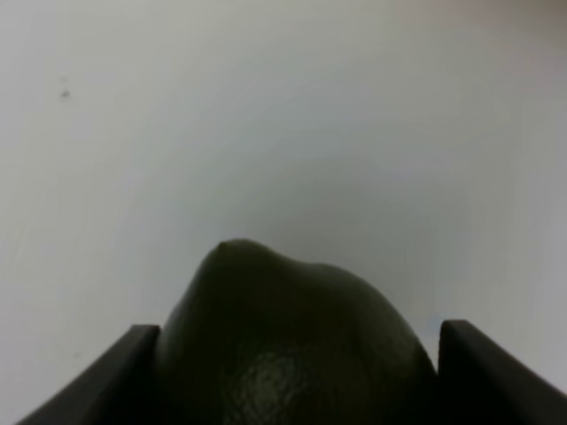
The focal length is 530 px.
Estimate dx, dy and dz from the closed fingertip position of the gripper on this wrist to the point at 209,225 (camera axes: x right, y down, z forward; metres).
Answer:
(-0.028, -0.028, 0.050)

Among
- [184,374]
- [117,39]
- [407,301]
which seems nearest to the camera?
[184,374]

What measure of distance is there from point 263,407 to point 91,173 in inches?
3.93

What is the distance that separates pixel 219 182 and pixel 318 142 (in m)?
0.03

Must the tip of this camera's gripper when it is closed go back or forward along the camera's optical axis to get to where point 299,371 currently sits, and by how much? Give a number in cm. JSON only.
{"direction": "back", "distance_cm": 3.2}

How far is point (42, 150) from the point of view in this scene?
154 millimetres

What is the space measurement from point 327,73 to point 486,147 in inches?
2.27

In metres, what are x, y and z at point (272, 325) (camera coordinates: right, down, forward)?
(-0.002, 0.019, 0.091)

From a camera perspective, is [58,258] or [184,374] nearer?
[184,374]

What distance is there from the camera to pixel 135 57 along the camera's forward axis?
5.74 inches

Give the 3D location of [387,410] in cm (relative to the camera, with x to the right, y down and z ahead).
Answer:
(1.8, 3.3, 9.1)

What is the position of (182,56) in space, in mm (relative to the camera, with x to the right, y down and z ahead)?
(-27, -44, 147)

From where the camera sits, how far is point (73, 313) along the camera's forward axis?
0.18 meters

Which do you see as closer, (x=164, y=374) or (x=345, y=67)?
(x=164, y=374)

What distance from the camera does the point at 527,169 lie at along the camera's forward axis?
176mm

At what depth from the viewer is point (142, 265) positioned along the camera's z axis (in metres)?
0.17

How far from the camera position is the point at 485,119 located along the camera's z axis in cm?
16.6

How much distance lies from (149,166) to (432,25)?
0.299 feet

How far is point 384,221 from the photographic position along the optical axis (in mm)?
177

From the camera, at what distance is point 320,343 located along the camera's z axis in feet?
0.30

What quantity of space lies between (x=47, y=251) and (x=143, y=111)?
5.5 cm

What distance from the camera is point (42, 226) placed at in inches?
6.46

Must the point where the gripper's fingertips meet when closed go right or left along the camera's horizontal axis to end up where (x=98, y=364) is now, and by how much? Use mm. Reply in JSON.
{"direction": "left", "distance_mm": 41}

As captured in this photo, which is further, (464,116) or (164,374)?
(464,116)

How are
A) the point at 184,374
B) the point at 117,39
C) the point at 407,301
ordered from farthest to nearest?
the point at 407,301 → the point at 117,39 → the point at 184,374

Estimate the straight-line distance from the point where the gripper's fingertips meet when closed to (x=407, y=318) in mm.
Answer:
86

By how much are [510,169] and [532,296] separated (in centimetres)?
5.3
